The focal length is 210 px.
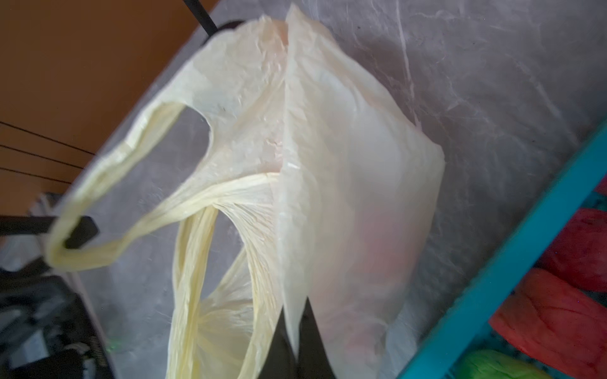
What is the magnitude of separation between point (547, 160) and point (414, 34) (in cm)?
19.5

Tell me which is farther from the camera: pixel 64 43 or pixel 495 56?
pixel 64 43

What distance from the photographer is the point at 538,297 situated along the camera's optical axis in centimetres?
14.5

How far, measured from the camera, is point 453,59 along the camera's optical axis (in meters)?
0.25

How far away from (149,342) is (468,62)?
0.51 meters

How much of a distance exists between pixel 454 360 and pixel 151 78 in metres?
0.57

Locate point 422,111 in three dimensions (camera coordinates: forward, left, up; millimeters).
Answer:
(248, -146, 82)

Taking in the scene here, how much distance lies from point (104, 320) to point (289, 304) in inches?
14.67

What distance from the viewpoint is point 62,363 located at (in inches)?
10.69

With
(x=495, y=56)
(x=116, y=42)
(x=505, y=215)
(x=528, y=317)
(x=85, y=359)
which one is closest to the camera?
(x=528, y=317)

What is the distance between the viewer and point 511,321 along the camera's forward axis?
15.3 centimetres

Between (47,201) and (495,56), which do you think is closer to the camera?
(495,56)

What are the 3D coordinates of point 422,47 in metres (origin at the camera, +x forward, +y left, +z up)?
(0.266, -0.156, 0.162)

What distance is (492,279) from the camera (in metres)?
0.11

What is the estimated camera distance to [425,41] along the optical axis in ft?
0.87

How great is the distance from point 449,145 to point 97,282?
507mm

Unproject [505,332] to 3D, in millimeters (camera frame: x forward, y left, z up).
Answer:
(156, -153, -101)

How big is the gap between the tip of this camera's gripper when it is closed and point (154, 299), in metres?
0.29

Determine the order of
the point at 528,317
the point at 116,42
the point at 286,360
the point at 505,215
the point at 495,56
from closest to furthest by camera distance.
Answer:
the point at 286,360, the point at 528,317, the point at 505,215, the point at 495,56, the point at 116,42

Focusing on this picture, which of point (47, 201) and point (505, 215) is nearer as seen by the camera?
point (505, 215)

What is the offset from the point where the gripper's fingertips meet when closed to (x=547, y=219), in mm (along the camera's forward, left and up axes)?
(17, -132, 34)

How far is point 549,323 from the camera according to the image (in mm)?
137

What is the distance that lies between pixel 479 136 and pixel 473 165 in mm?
30

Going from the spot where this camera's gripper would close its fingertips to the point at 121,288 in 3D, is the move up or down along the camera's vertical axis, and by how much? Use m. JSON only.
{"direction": "down", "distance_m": 0.086}

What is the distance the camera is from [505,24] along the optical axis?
0.805 ft

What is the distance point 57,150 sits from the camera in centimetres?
39.7

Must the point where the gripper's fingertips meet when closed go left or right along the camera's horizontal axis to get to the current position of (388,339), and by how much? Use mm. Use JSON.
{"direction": "right", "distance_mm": 88}
